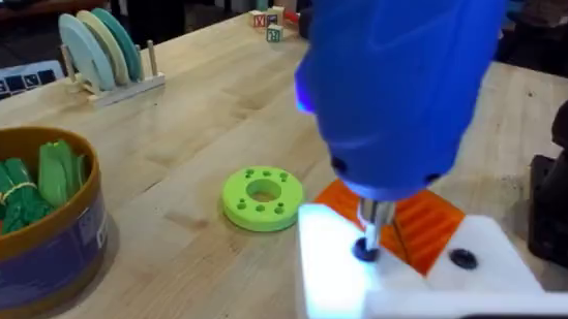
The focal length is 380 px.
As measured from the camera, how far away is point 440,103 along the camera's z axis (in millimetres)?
82

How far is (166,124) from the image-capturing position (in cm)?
53.1

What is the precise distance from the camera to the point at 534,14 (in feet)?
5.398

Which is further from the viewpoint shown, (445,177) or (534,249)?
(445,177)

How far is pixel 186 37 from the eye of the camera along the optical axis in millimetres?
820

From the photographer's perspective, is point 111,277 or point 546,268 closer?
point 111,277

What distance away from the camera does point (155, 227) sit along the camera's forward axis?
0.374m

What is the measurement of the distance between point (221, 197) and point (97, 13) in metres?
0.352

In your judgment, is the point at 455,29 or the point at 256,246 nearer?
the point at 455,29

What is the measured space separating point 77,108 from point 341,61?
560 mm

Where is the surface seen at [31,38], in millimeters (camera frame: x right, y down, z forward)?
(-898, -431, 1334)

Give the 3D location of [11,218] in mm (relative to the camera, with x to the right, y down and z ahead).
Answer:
(-186, 40, 257)

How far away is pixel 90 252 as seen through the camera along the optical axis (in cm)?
29.2

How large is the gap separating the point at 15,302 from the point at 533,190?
53.4 centimetres

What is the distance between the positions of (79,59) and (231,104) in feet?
0.754

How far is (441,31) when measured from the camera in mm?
73

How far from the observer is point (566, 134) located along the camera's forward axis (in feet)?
1.166

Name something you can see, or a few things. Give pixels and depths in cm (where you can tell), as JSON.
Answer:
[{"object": "bucket", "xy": [32, 246], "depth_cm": 24.4}, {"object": "white holder", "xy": [348, 278]}, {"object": "flat green disc", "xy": [262, 196], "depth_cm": 41.7}]
